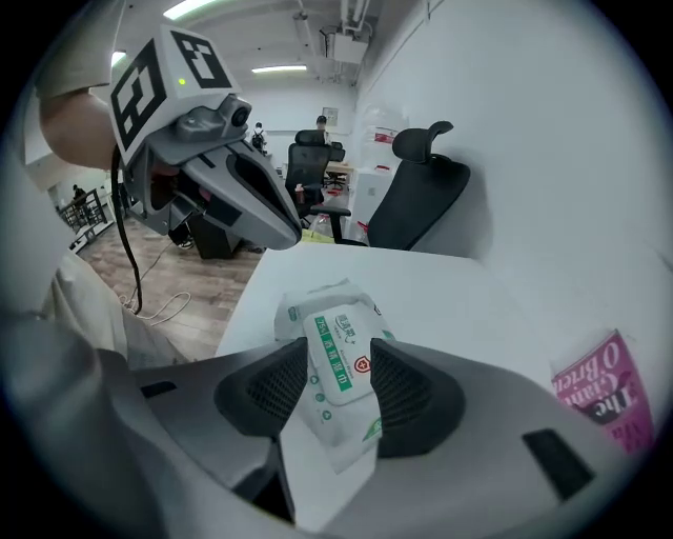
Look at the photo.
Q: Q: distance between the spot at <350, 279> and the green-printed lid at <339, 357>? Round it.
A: The distance is about 17 cm.
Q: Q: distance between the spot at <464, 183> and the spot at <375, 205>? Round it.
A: The distance is about 87 cm.
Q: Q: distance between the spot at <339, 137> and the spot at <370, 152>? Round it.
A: The distance is about 440 cm.
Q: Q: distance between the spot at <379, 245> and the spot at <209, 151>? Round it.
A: The distance is about 78 cm.
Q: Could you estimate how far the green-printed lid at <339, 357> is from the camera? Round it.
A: It's about 15 cm away.
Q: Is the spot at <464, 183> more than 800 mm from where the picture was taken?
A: No
